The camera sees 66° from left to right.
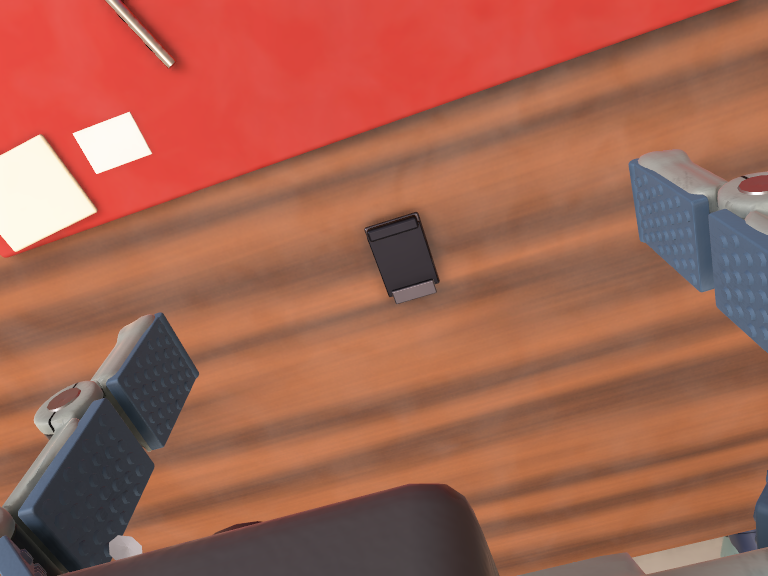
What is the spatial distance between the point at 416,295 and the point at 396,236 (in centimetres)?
4.1

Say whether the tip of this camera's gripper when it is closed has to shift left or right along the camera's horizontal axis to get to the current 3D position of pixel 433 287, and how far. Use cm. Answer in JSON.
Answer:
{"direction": "right", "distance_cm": 2.7}

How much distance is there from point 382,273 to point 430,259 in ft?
0.101

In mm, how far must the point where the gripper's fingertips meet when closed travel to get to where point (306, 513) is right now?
139

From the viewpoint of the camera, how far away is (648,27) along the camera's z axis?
29.9 centimetres

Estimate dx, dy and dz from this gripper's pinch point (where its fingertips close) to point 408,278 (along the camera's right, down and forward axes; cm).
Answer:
(1.2, -0.2, 19.2)

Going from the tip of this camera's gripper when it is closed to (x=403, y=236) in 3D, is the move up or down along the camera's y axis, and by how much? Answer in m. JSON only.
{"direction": "up", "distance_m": 0.027}

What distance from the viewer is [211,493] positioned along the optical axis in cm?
45.5

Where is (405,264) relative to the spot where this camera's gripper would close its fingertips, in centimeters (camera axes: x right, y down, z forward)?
(1.0, -1.1, 18.7)

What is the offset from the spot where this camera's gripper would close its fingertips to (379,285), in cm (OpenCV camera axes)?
(-0.6, 0.2, 20.1)

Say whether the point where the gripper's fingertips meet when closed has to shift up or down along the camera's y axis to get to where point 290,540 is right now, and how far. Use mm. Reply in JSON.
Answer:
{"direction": "down", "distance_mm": 17}

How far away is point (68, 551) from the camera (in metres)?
0.117

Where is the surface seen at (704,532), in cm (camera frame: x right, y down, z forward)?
(26.3, 20.1, 48.4)

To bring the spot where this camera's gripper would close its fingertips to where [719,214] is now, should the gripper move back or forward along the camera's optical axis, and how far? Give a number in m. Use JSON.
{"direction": "back", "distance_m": 0.052}

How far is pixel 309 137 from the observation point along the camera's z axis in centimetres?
32.2

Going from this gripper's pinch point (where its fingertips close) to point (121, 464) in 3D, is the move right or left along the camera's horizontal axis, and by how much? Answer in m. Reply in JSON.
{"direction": "left", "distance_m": 0.065}

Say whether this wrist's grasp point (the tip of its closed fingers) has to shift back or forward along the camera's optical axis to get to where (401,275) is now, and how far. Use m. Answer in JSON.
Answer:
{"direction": "forward", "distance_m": 0.191}

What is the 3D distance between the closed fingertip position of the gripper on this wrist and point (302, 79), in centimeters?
17.8

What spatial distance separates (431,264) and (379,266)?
3.2 cm

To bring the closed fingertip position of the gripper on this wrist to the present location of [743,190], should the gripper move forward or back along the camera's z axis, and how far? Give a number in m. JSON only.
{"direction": "back", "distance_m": 0.050}
